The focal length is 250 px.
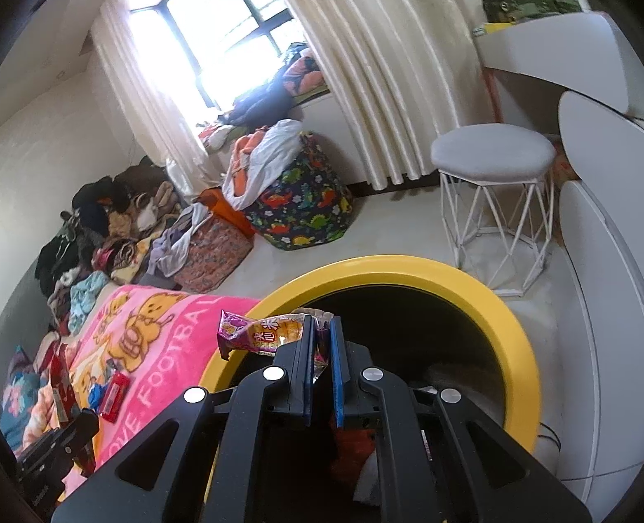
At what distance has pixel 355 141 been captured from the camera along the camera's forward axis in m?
1.10

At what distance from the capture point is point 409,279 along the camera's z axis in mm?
211

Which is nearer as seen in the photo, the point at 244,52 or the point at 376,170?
the point at 376,170

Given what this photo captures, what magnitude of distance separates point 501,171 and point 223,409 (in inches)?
22.58

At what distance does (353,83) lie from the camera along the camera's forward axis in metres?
0.87

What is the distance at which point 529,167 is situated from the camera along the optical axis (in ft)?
1.19

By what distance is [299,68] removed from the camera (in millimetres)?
1040

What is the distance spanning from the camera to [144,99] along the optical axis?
1.17m

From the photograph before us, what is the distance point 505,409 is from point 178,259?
1476 mm

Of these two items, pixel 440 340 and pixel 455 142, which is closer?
pixel 440 340

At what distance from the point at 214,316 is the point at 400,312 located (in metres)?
0.25

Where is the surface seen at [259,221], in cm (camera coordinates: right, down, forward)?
(-31.1, -19.7, 122.8)

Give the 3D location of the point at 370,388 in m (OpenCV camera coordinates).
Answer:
(0.016, 0.041, 0.074)

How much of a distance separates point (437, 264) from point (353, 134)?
3.421ft

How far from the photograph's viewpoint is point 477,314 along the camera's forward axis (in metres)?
0.16

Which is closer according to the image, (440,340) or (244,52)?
(440,340)

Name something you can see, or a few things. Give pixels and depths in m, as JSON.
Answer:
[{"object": "dinosaur-print bag", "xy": [303, 214], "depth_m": 1.137}, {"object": "white stool", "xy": [493, 156], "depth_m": 0.434}]

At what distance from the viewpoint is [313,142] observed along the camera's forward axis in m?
1.12
